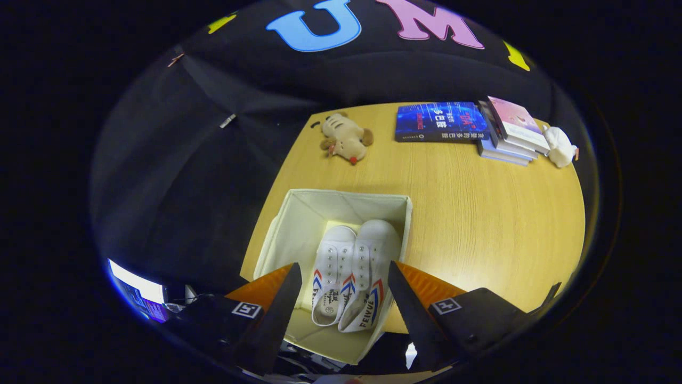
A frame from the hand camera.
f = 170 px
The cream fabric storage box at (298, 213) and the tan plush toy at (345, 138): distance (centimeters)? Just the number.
29.6
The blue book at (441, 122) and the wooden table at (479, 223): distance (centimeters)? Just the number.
32.3
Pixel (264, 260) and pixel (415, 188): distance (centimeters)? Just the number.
36.1
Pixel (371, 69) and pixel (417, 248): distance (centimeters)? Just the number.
71.6
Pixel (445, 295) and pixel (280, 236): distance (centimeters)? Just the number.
26.3
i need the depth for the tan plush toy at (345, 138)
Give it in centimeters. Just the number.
47.9
